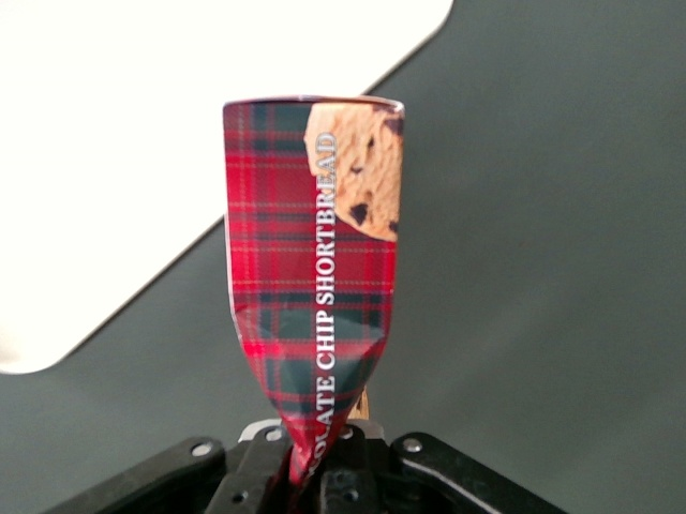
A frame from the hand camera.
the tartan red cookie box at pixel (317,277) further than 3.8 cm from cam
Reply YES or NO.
YES.
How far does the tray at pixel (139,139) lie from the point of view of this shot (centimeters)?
23.1 cm.
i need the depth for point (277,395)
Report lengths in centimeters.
9.6 cm.
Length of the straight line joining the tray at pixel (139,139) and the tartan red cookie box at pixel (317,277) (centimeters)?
19.1 cm.
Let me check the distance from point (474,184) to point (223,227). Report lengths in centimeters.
15.5 cm.
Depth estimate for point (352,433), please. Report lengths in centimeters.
11.7 cm.
